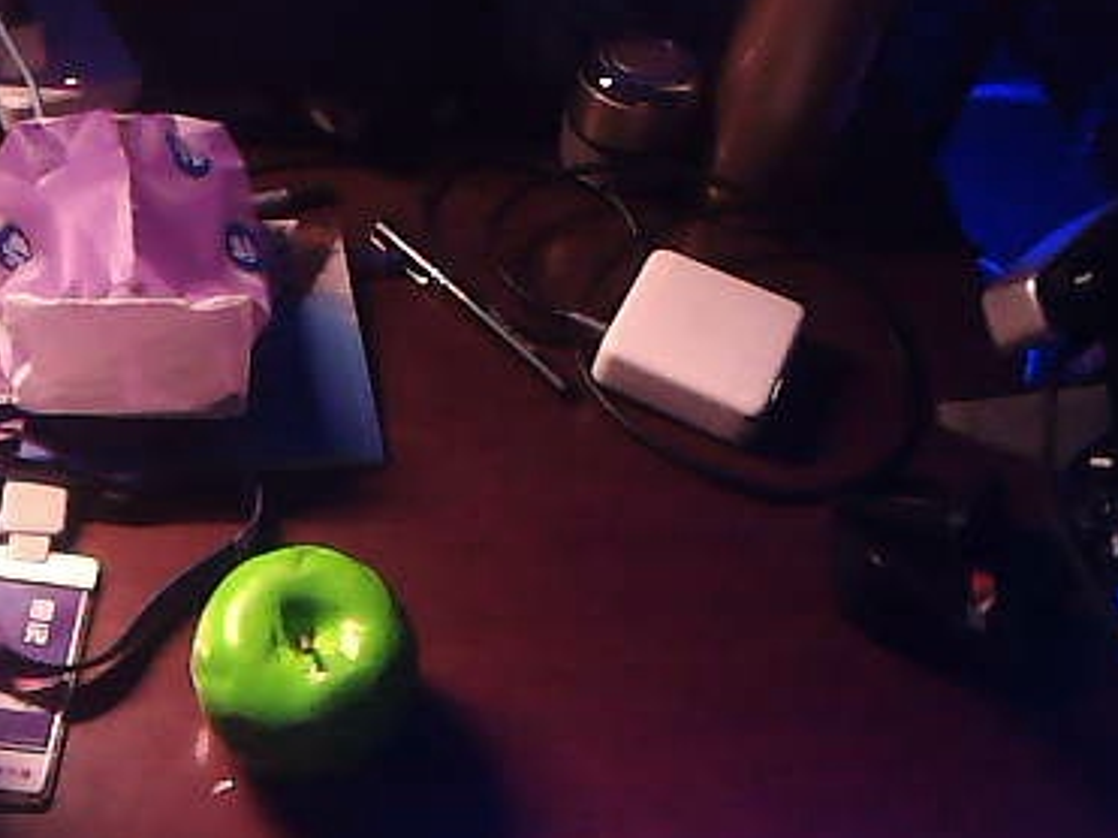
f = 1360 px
If you stood in front of the camera, facing it, which way, right or left, would you turn your head to look straight at the glossy round green apple? Right.
Pulling the glossy round green apple to centre it in the picture: is the trailing edge its right or left side? Left.
